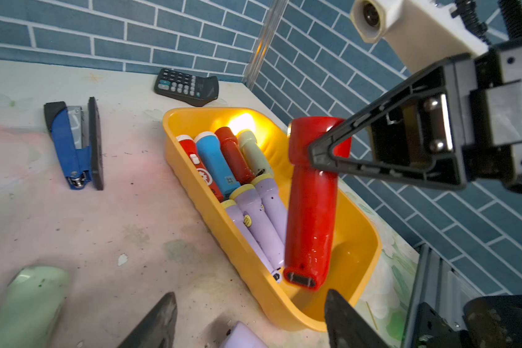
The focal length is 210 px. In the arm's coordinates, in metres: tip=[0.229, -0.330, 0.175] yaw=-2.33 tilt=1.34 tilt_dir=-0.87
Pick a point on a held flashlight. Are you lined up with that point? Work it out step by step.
Held flashlight: pixel (311, 207)
Spot straight below the gripper: below the picture
Error right in the picture ≈ 0.045 m
Error up in the picture ≈ 0.059 m
Picture right, in the arm's axes = (cos(yaw), sin(yaw)) = (cos(-2.33), sin(-2.33)) = (-0.688, -0.725)
Picture up, in the arm's axes = (-sin(yaw), cos(yaw)) = (0.725, -0.688)
Move = error right × picture right + error up × picture up = 0.045 × (-0.688, -0.725) + 0.059 × (0.725, -0.688) = (0.012, -0.073) m
New position = tip + move = (0.229, -0.330) + (0.012, -0.073) = (0.241, -0.403) m
Distance to move = √(0.012² + (-0.073)²) = 0.074 m
Lined up (within 0.02 m)? 0.074 ≥ 0.02, so no
